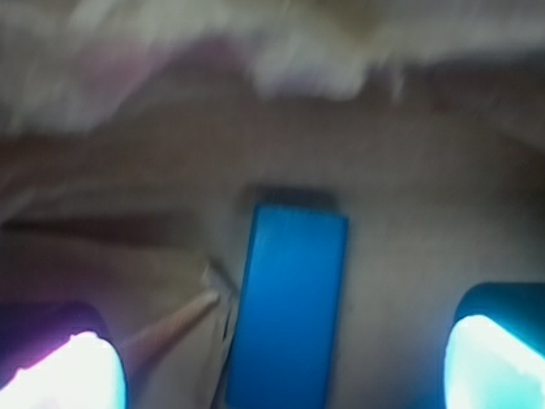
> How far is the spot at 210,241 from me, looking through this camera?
14.7 centimetres
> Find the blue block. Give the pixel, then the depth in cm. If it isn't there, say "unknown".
287,309, 13.5 centimetres
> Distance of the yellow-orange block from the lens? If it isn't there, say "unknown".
unknown
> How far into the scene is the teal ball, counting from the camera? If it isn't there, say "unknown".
unknown
